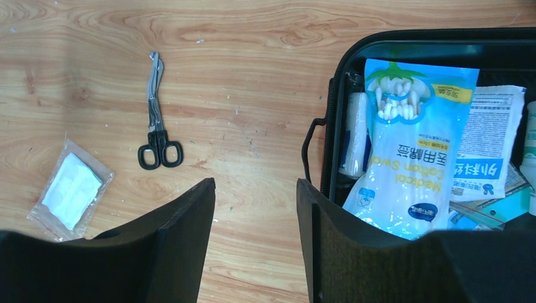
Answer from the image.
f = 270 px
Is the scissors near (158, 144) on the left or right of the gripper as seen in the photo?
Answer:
left
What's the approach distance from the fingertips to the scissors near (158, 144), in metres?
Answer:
0.144 metres
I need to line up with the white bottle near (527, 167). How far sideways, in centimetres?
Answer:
right by 23.4 centimetres
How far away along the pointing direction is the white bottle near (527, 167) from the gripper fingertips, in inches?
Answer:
2.3 inches
